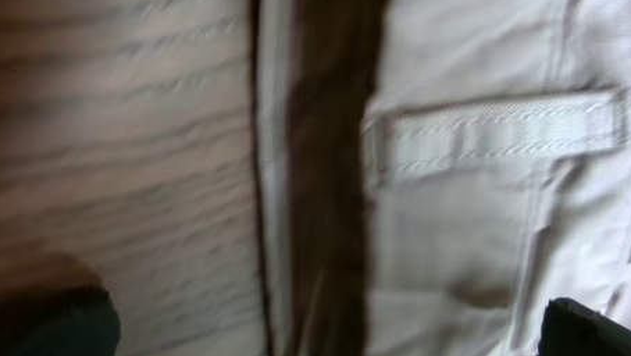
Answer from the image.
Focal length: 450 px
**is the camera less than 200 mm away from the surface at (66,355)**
yes

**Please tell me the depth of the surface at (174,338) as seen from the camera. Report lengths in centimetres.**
11.4 cm

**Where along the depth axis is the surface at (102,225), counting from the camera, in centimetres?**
9.7 cm

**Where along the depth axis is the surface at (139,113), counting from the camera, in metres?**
0.094 m

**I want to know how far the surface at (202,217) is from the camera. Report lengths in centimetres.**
10.8 cm

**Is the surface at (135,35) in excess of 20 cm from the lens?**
no

